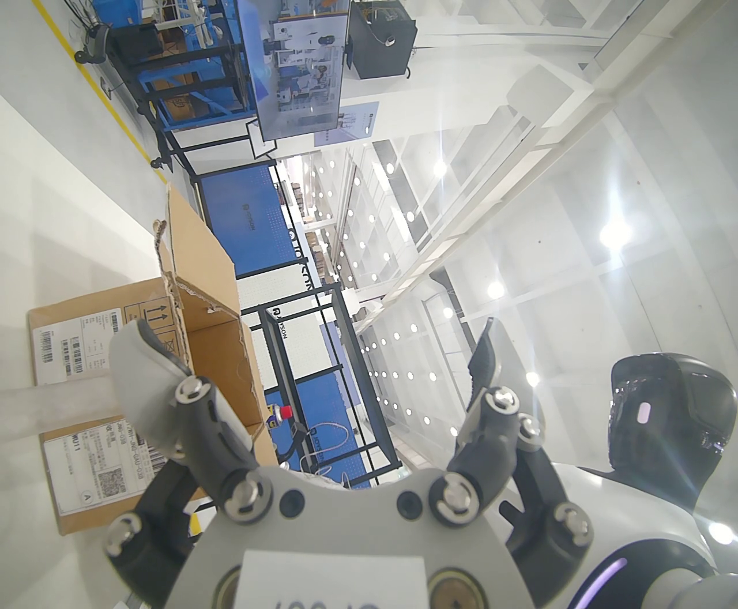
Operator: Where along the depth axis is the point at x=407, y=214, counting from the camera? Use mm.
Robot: 5752 millimetres
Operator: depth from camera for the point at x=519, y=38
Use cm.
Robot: 316 centimetres
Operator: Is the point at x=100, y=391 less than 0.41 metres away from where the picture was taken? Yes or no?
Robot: yes
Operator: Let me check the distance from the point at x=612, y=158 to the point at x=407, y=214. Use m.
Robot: 3.48 metres
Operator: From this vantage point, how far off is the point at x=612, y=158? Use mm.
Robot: 4117 millimetres
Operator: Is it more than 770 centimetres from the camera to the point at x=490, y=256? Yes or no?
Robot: no
